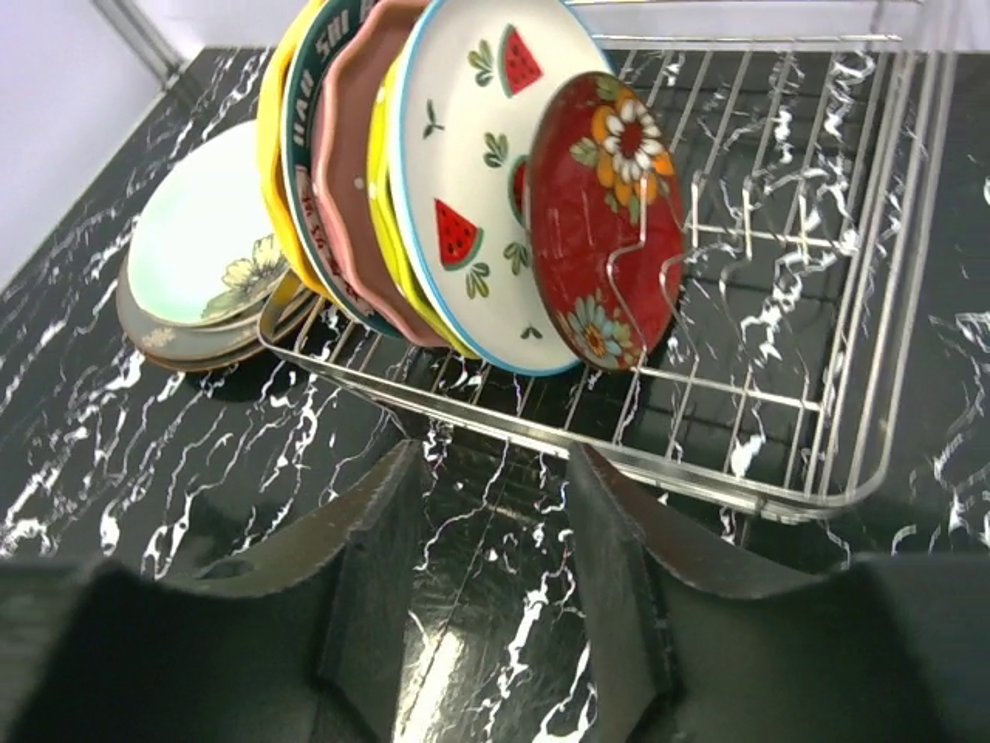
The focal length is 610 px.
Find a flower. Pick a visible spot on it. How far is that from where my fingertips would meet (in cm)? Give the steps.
Where the fingertips would meet: pixel (493, 457), depth: about 14.9 cm
Flower: pixel (624, 127), depth: about 34.7 cm
Forward = object depth - fingertip depth = 34.7 - 14.9 = 19.8 cm
Right of the fingertips: about 7.2 cm
Down from the fingertips: about -16.3 cm
Straight-line distance = sqrt(forward^2 + right^2 + down^2) = sqrt(19.8^2 + 7.2^2 + (-16.3)^2) = 26.6 cm
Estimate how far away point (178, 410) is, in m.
0.471
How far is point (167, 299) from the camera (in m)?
0.467
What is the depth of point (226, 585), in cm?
6.5
